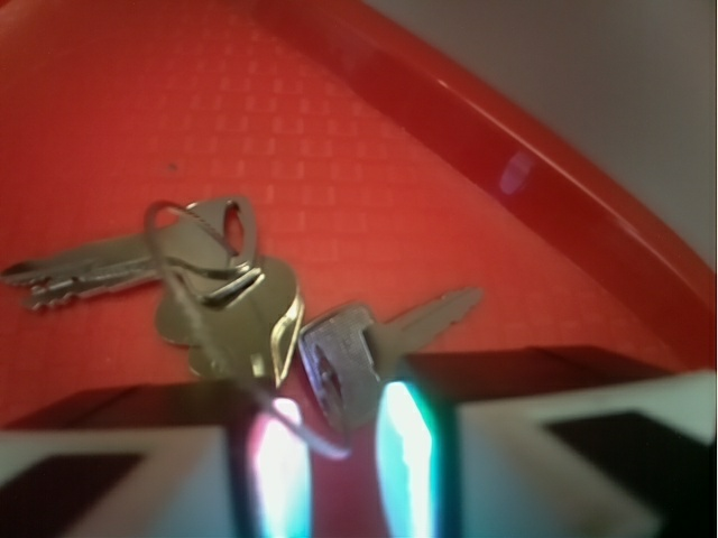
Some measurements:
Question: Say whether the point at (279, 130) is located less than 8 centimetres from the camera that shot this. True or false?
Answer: false

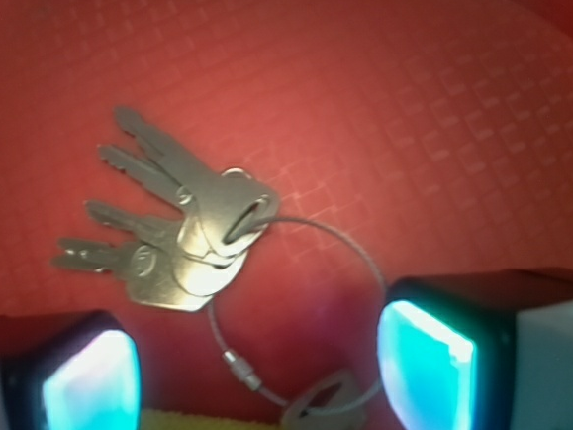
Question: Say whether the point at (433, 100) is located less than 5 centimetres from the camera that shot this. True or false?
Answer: false

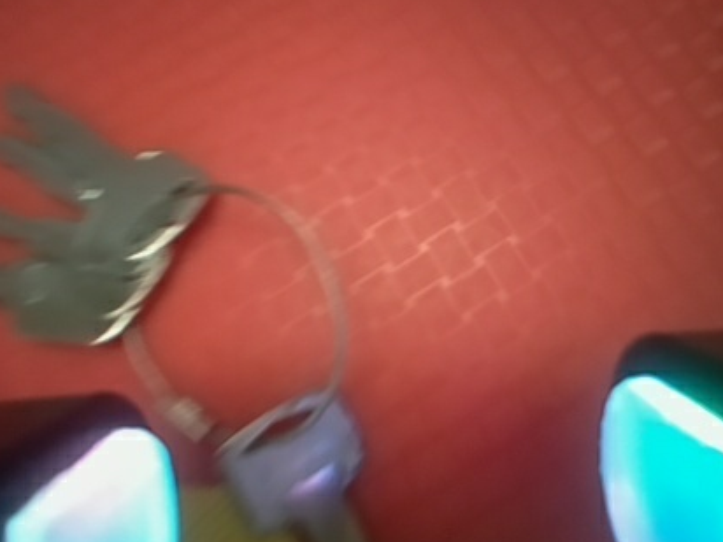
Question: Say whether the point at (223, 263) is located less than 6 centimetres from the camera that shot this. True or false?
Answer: false

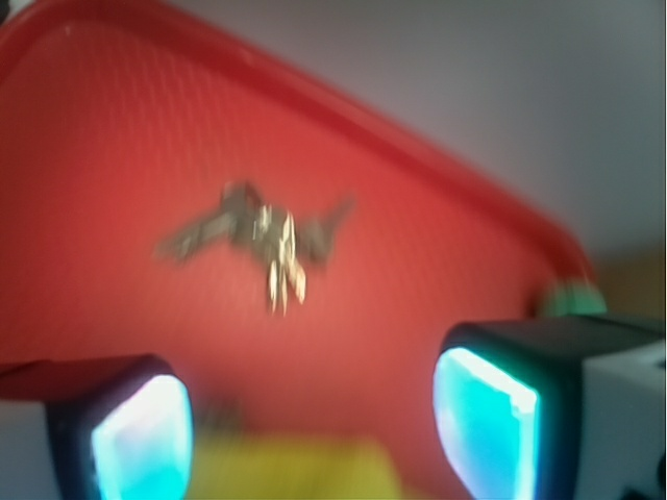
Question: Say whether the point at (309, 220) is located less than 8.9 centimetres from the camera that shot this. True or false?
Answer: false

